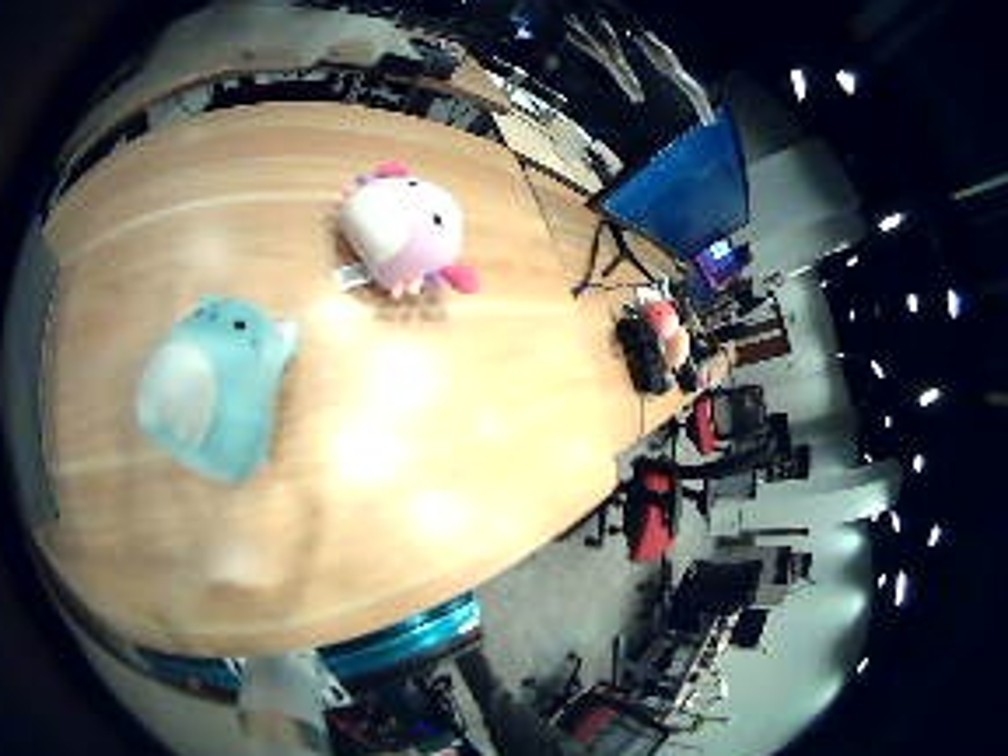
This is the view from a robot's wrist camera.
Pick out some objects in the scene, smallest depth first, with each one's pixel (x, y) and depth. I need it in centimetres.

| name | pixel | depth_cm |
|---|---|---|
| pink plush toy | [407, 229] | 20.8 |
| red office chair | [652, 498] | 81.5 |

